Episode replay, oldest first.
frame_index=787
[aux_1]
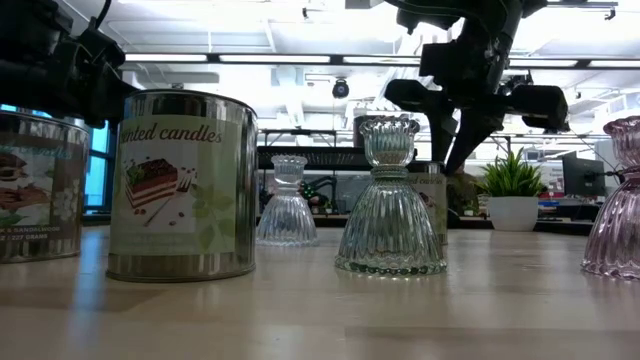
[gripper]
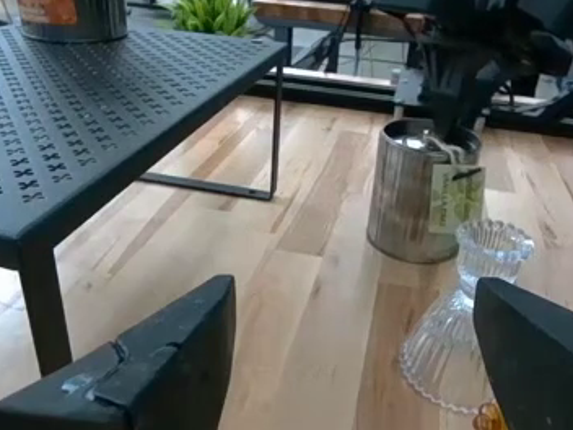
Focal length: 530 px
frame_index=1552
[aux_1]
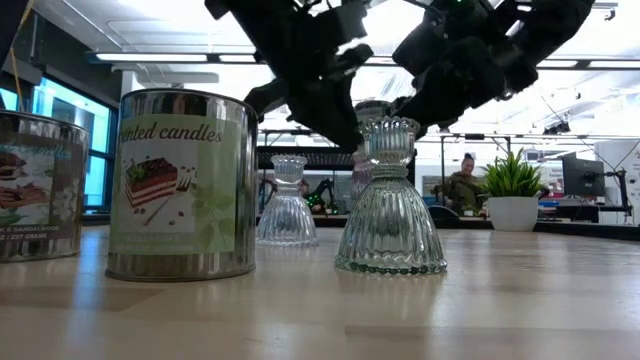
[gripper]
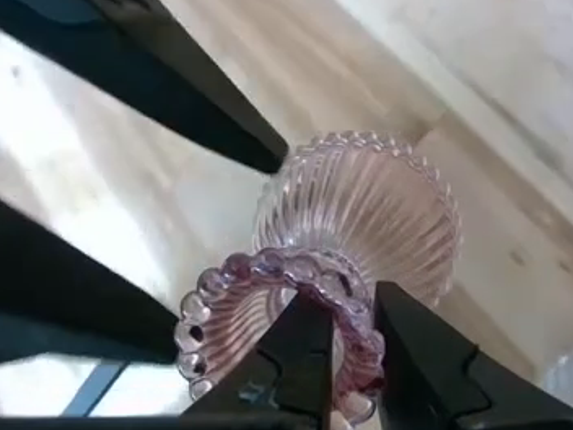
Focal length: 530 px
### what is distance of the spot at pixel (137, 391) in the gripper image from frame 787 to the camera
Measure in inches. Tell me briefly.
I'd estimate 2.5 inches.

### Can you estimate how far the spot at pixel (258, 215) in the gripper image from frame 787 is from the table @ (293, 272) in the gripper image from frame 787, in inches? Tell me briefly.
It comes to 3.6 inches.

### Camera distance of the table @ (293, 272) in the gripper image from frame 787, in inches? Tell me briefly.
The camera is 15.6 inches from the table @ (293, 272) in the gripper image from frame 787.

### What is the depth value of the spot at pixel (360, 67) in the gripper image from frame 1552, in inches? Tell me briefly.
Its depth is about 9.1 inches.

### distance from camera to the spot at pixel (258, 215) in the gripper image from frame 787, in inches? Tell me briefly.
I'd estimate 18.6 inches.

